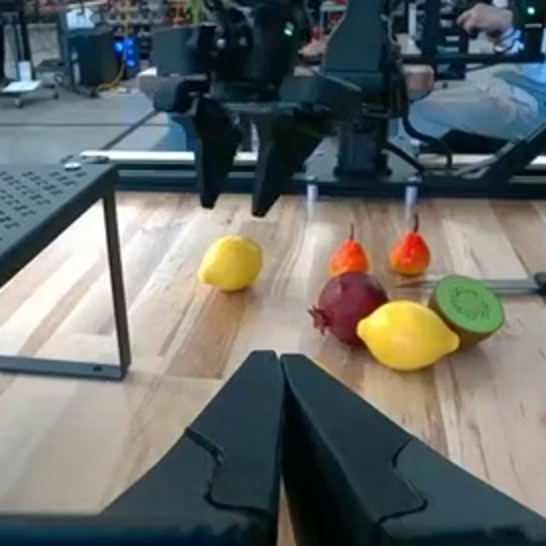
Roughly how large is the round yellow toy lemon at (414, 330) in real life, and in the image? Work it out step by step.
Actual size: about 4.6 cm
Edges: (377, 357), (437, 315)
Size in pixels = sqrt((437 - 377)^2 + (357 - 315)^2) = 73 px
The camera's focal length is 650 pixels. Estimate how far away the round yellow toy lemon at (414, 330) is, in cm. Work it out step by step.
Depth = focal length * actual size / size in pixels = 650 * 4.6 / 73 = 41.0 cm
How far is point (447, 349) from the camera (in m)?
0.41
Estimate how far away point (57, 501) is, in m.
0.32
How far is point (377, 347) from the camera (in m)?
0.41
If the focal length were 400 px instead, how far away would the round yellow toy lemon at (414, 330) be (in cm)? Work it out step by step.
Depth = focal length * actual size / size in pixels = 400 * 4.6 / 73 = 25.2 cm
